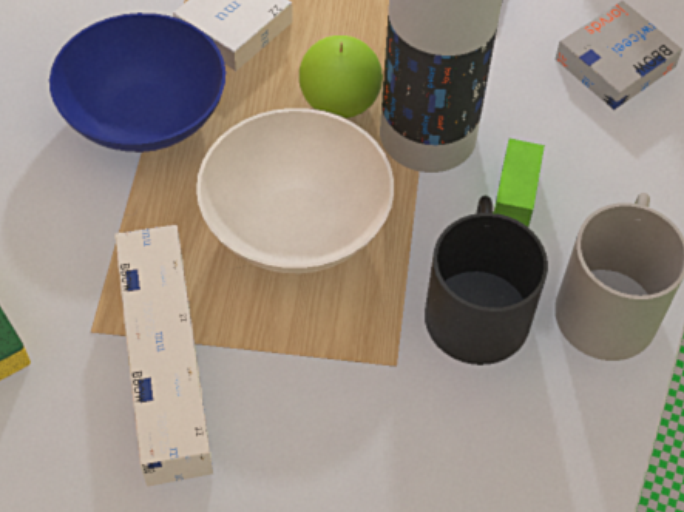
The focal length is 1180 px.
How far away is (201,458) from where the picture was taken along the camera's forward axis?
0.86m

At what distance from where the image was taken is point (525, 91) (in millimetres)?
1093

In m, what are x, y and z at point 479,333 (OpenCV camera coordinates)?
(0.104, 0.059, 0.898)

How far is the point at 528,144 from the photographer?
1.01 metres

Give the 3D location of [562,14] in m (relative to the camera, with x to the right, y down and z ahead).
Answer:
(0.217, -0.238, 1.146)

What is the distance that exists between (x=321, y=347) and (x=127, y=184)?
228mm

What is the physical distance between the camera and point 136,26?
107.2cm

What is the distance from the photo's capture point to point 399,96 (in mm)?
972

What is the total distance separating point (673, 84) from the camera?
1102 mm

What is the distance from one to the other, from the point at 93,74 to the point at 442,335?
397 mm

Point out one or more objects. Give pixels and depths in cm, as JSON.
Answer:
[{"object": "bottle", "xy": [443, 16], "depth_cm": 87.1}, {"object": "block", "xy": [519, 181], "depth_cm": 99.0}]

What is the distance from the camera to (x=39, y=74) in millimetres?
1090

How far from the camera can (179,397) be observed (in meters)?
0.88

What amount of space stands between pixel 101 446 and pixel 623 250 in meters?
0.43
